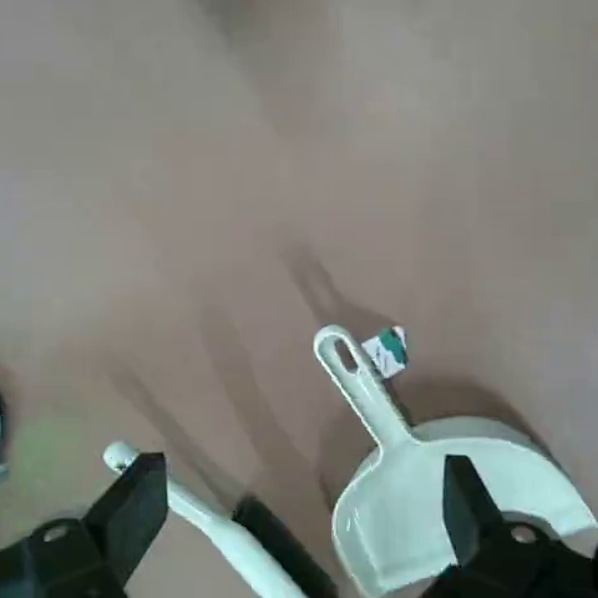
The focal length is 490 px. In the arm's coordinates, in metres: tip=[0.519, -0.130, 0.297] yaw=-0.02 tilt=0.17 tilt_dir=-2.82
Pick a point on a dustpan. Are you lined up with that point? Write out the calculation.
Dustpan: at (388, 523)
Spot straight below the gripper: (382, 301)
Offset right in the picture ~ 0.008 m
Offset up in the picture ~ -0.226 m
Picture right, in the arm's axes = (cos(yaw), sin(yaw)) = (cos(-0.02), sin(-0.02)) = (1.000, -0.020)
Picture up, in the arm's axes = (-sin(yaw), cos(yaw)) = (0.020, 1.000)
Move = offset right * picture right + offset up * picture up = 0.008 * (1.000, -0.020) + (-0.226) * (0.020, 1.000) = (0.003, -0.226) m
Goal = tip + move = (0.519, -0.130) + (0.003, -0.226) = (0.522, -0.356) m
Length of the move = sqrt(0.003**2 + (-0.226)**2) = 0.226 m
Lined up (within 0.02 m)? 0.226 >= 0.02, so no
